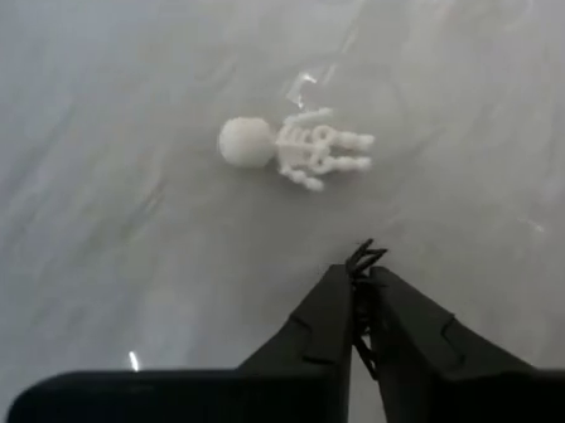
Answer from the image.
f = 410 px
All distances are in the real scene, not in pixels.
The direct distance between the point at (257, 335) and the point at (220, 217) works out to 31 mm.
Along the camera's viewing axis, the tiny white plastic skeleton at (293, 145) is 87 mm out.
As the crow flies, the point at (112, 319) to the tiny white plastic skeleton at (293, 145) is 58 mm.
Seen from the camera, the point at (247, 82) lies at a depth of 92 mm.
Of the point at (220, 217) and the point at (138, 409), the shallower in depth is the point at (138, 409).
The straight-line distance between the point at (138, 409) and the point at (247, 82) is 72 mm.
The distance from the point at (371, 4) to the point at (221, 302) is 78 mm.
